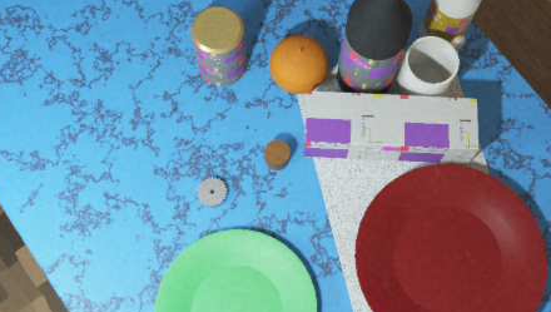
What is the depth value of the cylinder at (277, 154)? Roughly 109.1 cm from the viewpoint.
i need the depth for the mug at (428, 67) Estimated at 115.4 cm.
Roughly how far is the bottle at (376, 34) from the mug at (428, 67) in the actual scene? Approximately 22.7 cm.
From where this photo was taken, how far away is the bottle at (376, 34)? 95.0 cm.
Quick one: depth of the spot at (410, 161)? It's roughly 111.6 cm from the lens.
